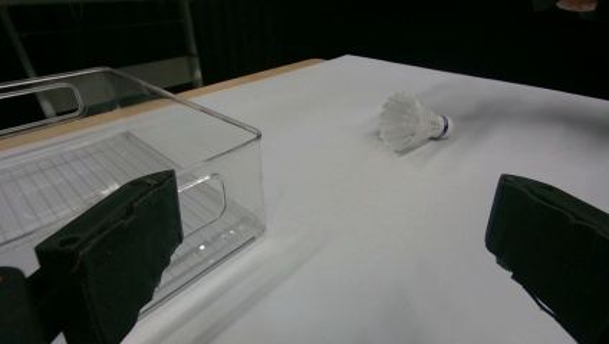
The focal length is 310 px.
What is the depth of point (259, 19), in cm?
167.0
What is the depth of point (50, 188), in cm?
27.6
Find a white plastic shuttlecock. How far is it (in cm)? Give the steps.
Location: (411, 125)
Edge pixels: (398, 150), (424, 108)
Apparent span = √((424 - 398)² + (150 - 108)²) = 49 px
Physical span ≈ 5.1 cm
Depth = focal length × physical span / apparent span = 310 × 5.1 / 49 = 32.3 cm
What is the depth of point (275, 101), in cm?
46.8
